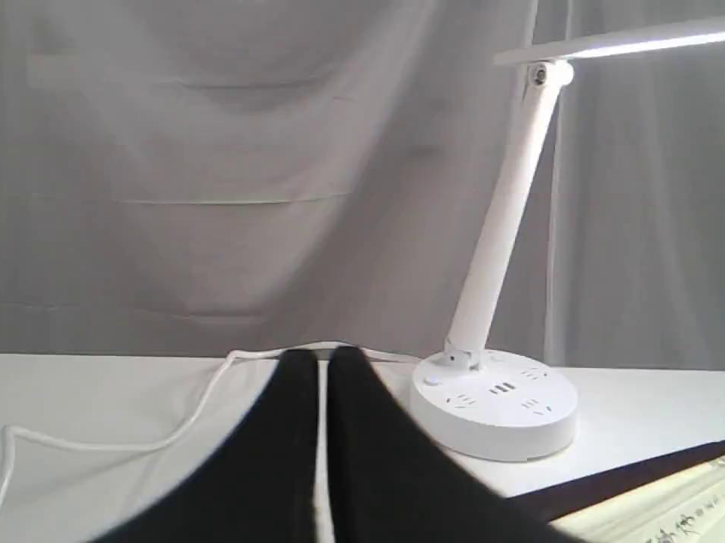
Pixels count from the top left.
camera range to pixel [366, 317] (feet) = 4.9
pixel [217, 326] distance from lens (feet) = 4.9
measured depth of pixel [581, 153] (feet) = 4.6
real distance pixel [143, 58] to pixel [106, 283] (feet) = 1.6
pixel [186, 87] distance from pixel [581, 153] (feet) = 2.7
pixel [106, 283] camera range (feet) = 4.8
